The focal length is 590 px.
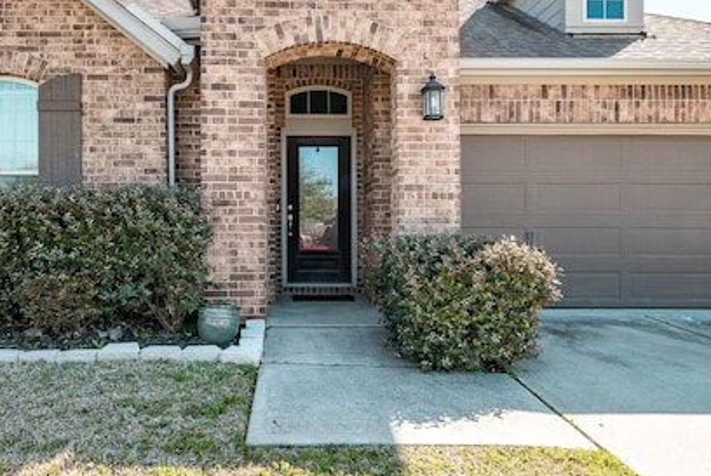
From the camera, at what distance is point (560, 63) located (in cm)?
720

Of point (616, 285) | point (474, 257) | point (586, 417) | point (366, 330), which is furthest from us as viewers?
point (616, 285)

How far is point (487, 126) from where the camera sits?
7.63 metres

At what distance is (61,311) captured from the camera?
5887 mm

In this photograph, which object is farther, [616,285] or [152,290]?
[616,285]

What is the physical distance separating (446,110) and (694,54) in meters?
3.66

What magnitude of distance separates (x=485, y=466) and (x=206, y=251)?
13.1 ft

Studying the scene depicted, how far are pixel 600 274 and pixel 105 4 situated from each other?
7.03 metres

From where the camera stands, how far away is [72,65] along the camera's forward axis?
6.73 m

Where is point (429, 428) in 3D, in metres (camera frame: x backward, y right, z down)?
(-4.12, 0.51, 1.28)

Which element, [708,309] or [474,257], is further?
[708,309]

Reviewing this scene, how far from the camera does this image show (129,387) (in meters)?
4.74

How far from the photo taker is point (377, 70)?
7.85 metres

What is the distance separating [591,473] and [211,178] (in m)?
4.67

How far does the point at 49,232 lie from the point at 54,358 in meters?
1.27

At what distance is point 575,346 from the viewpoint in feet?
20.5

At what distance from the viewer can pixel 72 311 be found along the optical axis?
590 cm

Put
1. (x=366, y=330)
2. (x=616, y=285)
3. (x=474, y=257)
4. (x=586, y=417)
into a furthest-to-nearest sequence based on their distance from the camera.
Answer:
(x=616, y=285) → (x=366, y=330) → (x=474, y=257) → (x=586, y=417)

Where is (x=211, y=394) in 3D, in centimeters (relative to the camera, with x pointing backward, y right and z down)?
(-461, -109, 118)

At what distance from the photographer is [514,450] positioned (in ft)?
12.4

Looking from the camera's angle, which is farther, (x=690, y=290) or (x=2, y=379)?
(x=690, y=290)

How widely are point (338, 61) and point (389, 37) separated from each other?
197 centimetres

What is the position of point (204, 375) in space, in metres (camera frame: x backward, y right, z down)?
(-5.05, -1.26, 1.13)
